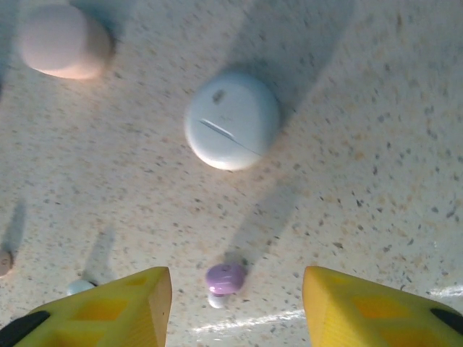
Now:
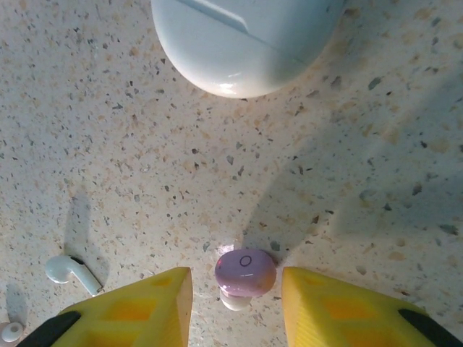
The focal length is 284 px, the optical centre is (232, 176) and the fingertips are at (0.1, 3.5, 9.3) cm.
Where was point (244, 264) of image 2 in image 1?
[225, 270]
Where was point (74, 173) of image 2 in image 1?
[106, 214]
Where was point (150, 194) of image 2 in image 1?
[163, 228]
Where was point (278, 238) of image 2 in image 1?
[246, 256]
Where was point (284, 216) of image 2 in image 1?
[250, 241]
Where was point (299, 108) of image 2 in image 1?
[259, 177]
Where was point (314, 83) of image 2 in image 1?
[267, 164]
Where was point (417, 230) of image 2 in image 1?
[323, 247]
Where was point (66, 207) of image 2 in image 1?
[92, 241]
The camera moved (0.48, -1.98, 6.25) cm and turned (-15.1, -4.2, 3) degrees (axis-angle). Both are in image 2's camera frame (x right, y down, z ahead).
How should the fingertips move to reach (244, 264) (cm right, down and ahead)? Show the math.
Match in image 1: (225, 270)
Lens distortion: small
With the camera's turn undone = (225, 270) rotated by (15.1, 4.2, -3) degrees = (249, 192)
Disparity in y = 192 - 264 = -72 px
Pixels from centre = 192 - 176 = 16 px
Depth = (focal length × move down - pixels from centre × move ahead) / disparity = (284 × (-1.98) - 16 × 6.25) / (-72) = (-562.32 - 100) / (-72) = -662.32 / (-72) = 9.2 cm
Right of the camera = (x - centre x) × depth / focal length = (244 - 232) × 9.2 / 284 = 0.4 cm
Down from the camera = (y - centre y) × depth / focal length = (264 - 176) × 9.2 / 284 = 2.9 cm
From the fingertips = (right, down, depth) - fingertips = (0.4, 2.9, 9.2) - (0.1, 3.5, 9.3) = (0.3, -0.6, -0.1) cm
Between the fingers? yes
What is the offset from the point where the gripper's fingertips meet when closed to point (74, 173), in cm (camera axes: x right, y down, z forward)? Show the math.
Match in image 1: (106, 214)
Lens distortion: small
With the camera's turn undone = (106, 214) rotated by (15.1, 4.2, -3) degrees = (131, 145)
Disparity in x = 131 - 74 = 57 px
Pixels from centre = 131 - 232 = -101 px
Depth = (focal length × move right - pixels from centre × move ahead) / disparity = (284 × 0.48 - (-101) × 6.25) / 57 = (136.32 - (-631.25)) / 57 = 767.57 / 57 = 13.5 cm
Right of the camera = (x - centre x) × depth / focal length = (74 - 232) × 13.5 / 284 = -7.5 cm
Down from the camera = (y - centre y) × depth / focal length = (173 - 176) × 13.5 / 284 = -0.1 cm
From the fingertips = (right, down, depth) - fingertips = (-7.5, -0.1, 13.5) - (0.1, 3.5, 9.3) = (-7.6, -3.6, 4.2) cm
Between the fingers? no
